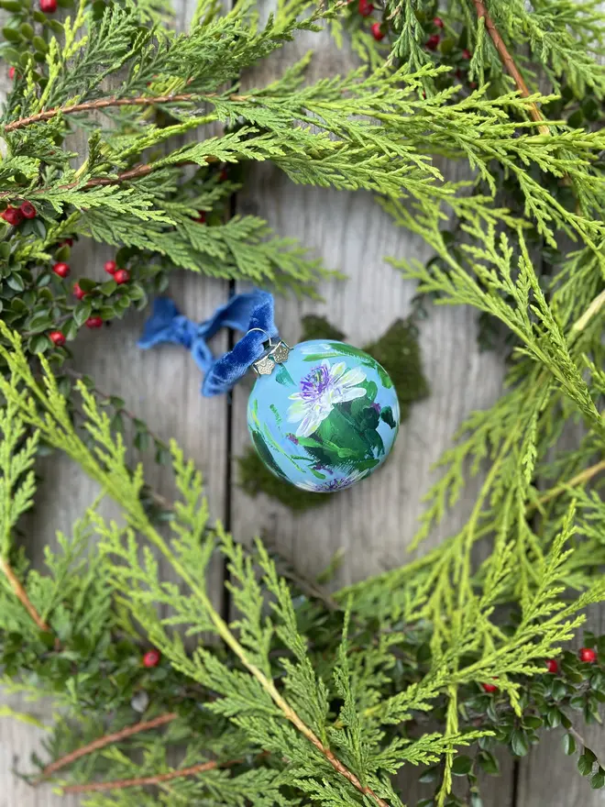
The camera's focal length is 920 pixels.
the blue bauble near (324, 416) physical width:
7.6 cm
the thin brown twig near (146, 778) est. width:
0.5 cm
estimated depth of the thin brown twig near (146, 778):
54.7 cm
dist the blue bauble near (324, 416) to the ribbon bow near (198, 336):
13.9 cm
